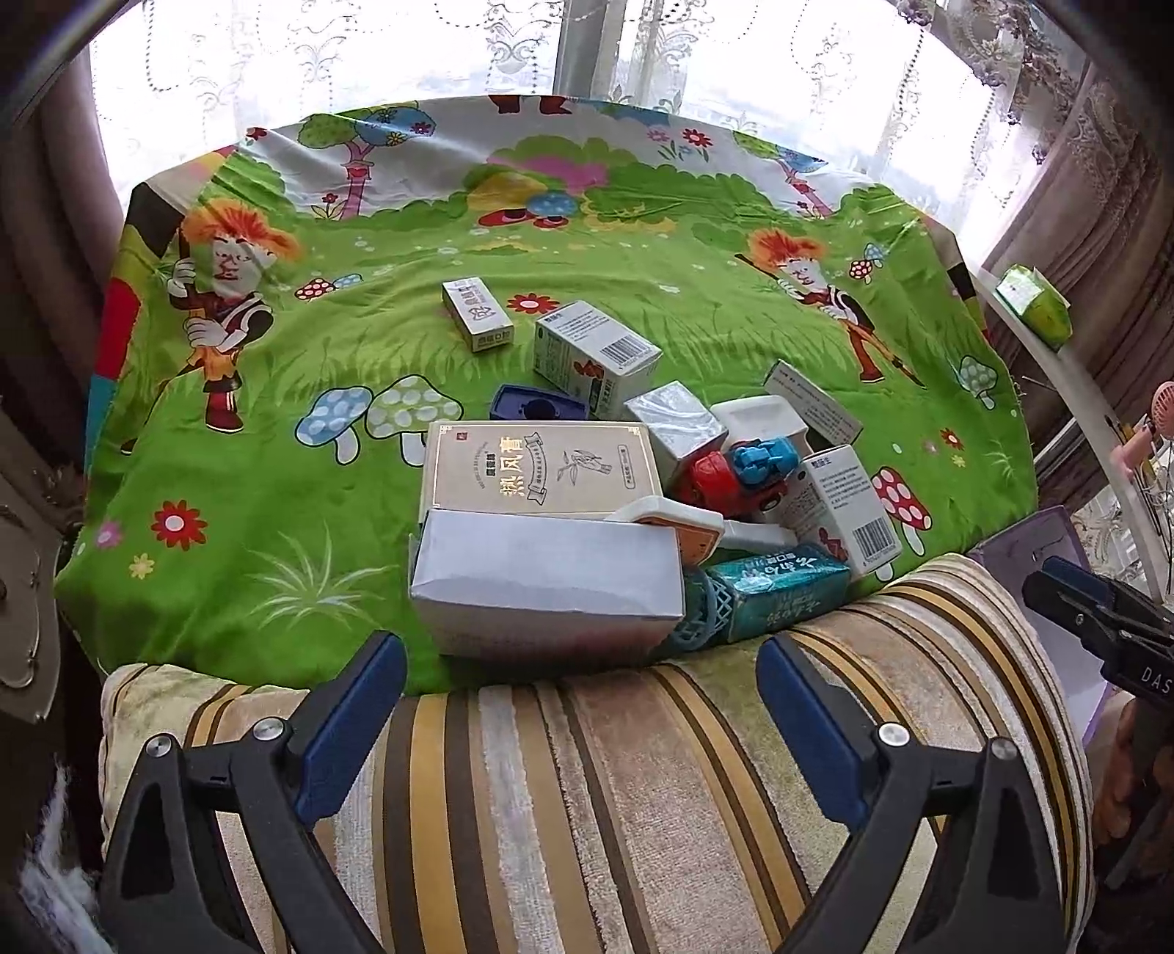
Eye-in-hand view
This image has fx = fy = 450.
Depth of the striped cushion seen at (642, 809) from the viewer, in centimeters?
About 10.3 cm.
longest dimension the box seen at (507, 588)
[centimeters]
It comes to about 8.6 cm.
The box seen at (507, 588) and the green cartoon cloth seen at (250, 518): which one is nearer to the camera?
The box, by the look of it.
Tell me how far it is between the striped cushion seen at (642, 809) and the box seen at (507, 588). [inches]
3.0 in or so.
